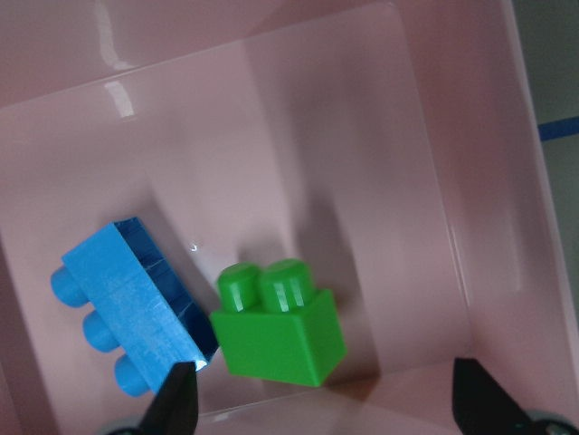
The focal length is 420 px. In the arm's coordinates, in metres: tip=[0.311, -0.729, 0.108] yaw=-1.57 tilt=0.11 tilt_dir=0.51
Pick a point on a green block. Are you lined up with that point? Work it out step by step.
Green block: pixel (276, 326)
Going straight down, the gripper lands at: (320, 324)
Error right in the image: about -0.023 m
Error up in the image: about 0.000 m
Image right, in the arm's axes = (cos(yaw), sin(yaw)) = (cos(-1.57), sin(-1.57)) = (0.001, -1.000)
Image up, in the arm's axes = (-sin(yaw), cos(yaw)) = (1.000, 0.001)
Move = error right * image right + error up * image up = -0.023 * (0.001, -1.000) + 0.000 * (1.000, 0.001) = (0.000, 0.023) m
Target = tip + move = (0.311, -0.729) + (0.000, 0.023) = (0.311, -0.706) m
Length of the move = sqrt(0.000^2 + 0.023^2) = 0.023 m
Lined up (within 0.02 m)? 0.023 >= 0.02, so no
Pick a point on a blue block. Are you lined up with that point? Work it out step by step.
Blue block: pixel (146, 313)
Going straight down, the gripper lands at: (320, 324)
Error right in the image: about -0.098 m
Error up in the image: about 0.005 m
Image right, in the arm's axes = (cos(yaw), sin(yaw)) = (cos(-1.57), sin(-1.57)) = (0.001, -1.000)
Image up, in the arm's axes = (-sin(yaw), cos(yaw)) = (1.000, 0.001)
Move = error right * image right + error up * image up = -0.098 * (0.001, -1.000) + 0.005 * (1.000, 0.001) = (0.005, 0.098) m
Target = tip + move = (0.311, -0.729) + (0.005, 0.098) = (0.316, -0.631) m
Length of the move = sqrt(0.005^2 + 0.098^2) = 0.098 m
Lined up (within 0.02 m)? 0.098 >= 0.02, so no
